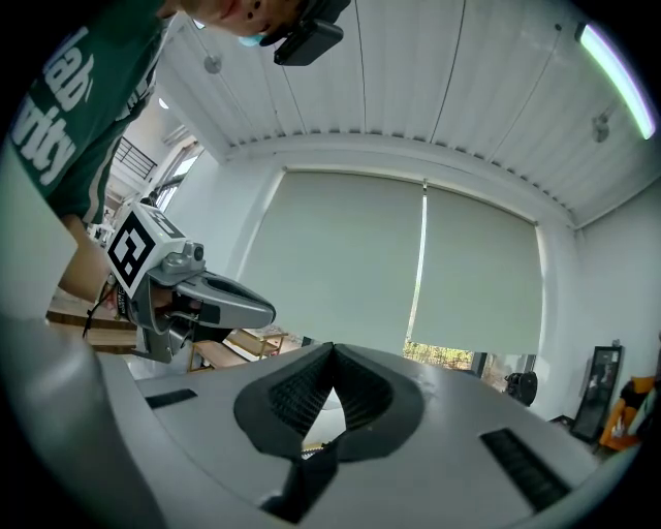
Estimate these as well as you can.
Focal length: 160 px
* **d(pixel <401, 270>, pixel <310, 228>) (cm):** 103
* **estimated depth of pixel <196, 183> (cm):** 210
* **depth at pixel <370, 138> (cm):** 153
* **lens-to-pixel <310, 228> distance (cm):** 167
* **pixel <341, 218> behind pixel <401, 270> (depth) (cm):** 24
